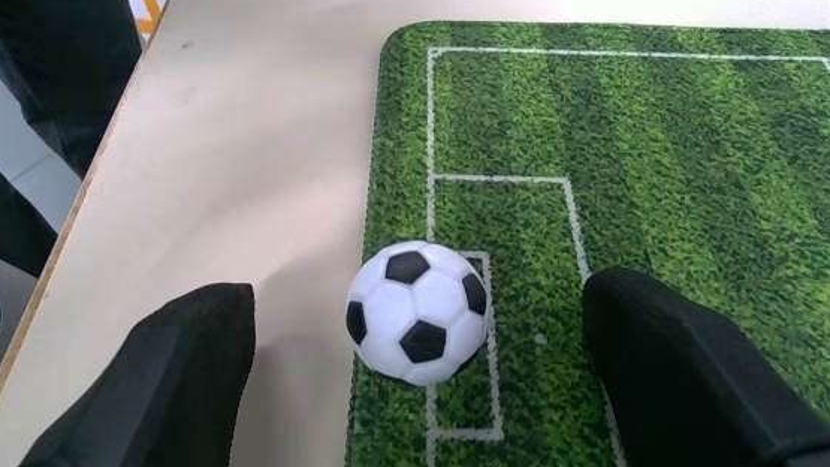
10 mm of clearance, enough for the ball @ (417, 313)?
No.

